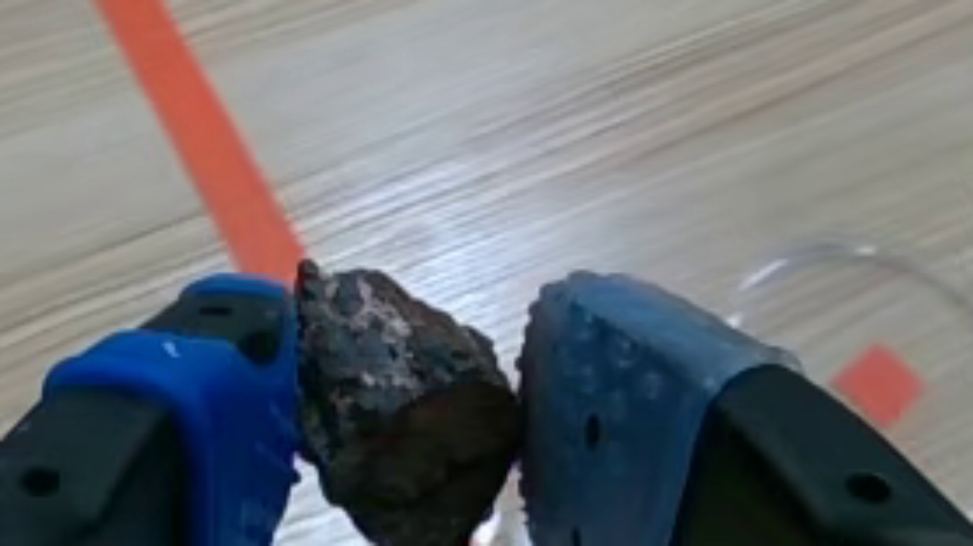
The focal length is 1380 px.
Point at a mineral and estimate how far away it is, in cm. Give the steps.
Pixel: (407, 407)
Edges: (301, 417), (517, 408)
Span in pixels = √((517 - 301)² + (417 - 408)²) = 216 px
Actual span ≈ 2.2 cm
Distance from the camera = focal length · actual span / span in pixels = 1380 · 2.2 / 216 = 14.1 cm
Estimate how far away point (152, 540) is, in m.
0.110
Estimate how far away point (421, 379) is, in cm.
13.8
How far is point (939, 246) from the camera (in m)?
0.406
